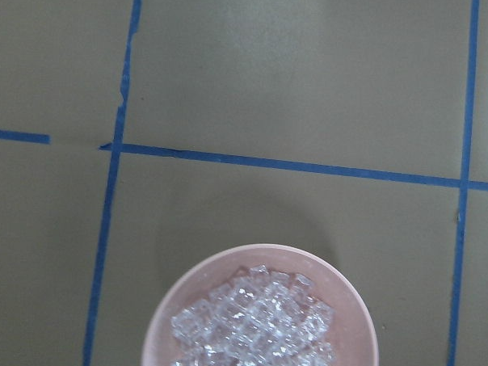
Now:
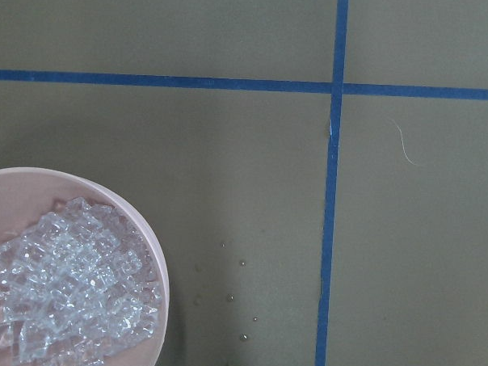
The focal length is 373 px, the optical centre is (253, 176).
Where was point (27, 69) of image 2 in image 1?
[214, 150]
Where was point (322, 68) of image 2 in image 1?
[452, 166]
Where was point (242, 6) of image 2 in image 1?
[393, 115]
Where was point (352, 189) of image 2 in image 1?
[474, 266]
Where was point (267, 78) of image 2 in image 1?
[410, 172]
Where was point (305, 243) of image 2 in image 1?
[437, 311]
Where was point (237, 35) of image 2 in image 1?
[388, 137]
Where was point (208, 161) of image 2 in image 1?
[360, 238]
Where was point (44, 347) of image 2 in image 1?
out of view
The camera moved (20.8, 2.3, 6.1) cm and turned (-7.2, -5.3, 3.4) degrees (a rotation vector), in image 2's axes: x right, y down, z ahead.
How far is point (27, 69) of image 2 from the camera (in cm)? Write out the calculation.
In image 1: (214, 150)
Lens distortion: small
Corrected for the turn = (214, 150) rotated by (7.2, 5.3, -3.4) degrees = (245, 104)
Disparity in x = 245 - 27 = 218 px
Pixels from centre = 245 - 253 = -8 px
Depth = (focal length * move right - pixels from centre * move ahead) / disparity = (373 * 20.8 - (-8) * 6.1) / 218 = (7758.4 - (-48.8)) / 218 = 7807.2 / 218 = 35.8 cm
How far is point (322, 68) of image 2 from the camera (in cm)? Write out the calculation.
In image 1: (452, 166)
Lens distortion: small
Corrected for the turn = (452, 166) rotated by (7.2, 5.3, -3.4) degrees = (500, 103)
Disparity in x = 500 - 322 = 178 px
Pixels from centre = 500 - 253 = 247 px
Depth = (focal length * move right - pixels from centre * move ahead) / disparity = (373 * 20.8 - 247 * 6.1) / 178 = (7758.4 - 1506.7) / 178 = 6251.7 / 178 = 35.1 cm
